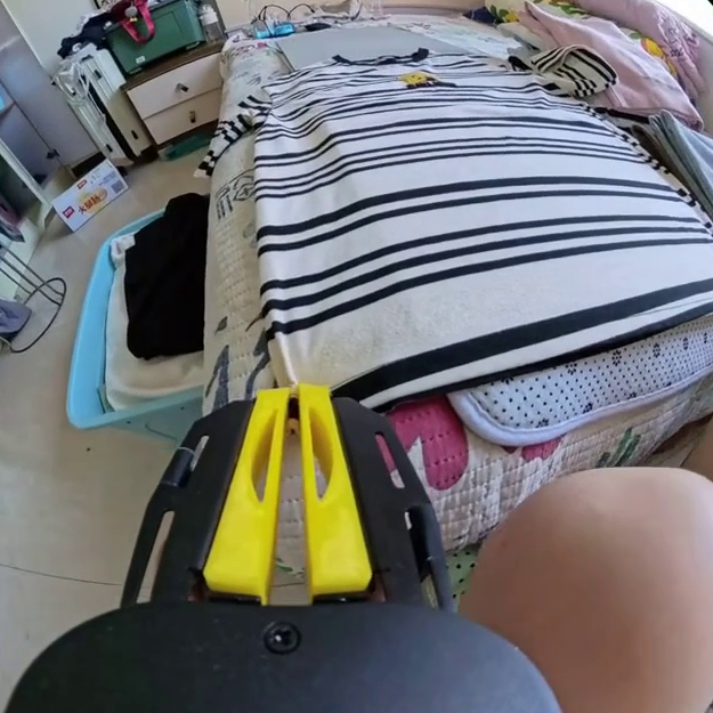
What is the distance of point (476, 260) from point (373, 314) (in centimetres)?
8.5

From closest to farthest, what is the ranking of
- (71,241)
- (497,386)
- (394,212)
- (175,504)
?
(175,504) < (497,386) < (394,212) < (71,241)

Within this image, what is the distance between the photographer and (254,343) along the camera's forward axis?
0.211m

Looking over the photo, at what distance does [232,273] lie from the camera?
0.842ft

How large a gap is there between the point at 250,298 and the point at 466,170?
23.3 centimetres

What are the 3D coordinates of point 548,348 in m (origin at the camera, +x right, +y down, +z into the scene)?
(0.114, -0.007, 0.175)

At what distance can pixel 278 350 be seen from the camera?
195 millimetres

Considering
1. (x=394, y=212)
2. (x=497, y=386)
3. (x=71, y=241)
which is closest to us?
(x=497, y=386)

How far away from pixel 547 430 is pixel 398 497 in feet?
0.505

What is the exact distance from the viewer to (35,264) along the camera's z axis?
1.030 m

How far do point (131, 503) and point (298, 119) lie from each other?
2.762 ft

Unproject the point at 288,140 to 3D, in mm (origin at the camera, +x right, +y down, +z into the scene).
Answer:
(-73, -276, 353)

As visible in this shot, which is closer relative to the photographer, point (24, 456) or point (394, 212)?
point (394, 212)

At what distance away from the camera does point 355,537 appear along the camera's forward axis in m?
0.067

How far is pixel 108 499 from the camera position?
0.574 metres

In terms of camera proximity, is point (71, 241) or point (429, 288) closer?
point (429, 288)

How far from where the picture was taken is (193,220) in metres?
0.560

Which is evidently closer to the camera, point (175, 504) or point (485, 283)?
point (175, 504)

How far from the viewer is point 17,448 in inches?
24.03

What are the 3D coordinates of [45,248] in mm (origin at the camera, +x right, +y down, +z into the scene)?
(-1551, -625, 1081)

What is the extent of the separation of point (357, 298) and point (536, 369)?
11.8 cm

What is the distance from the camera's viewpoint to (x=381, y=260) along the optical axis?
8.59 inches

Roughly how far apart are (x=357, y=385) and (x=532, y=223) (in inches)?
7.83
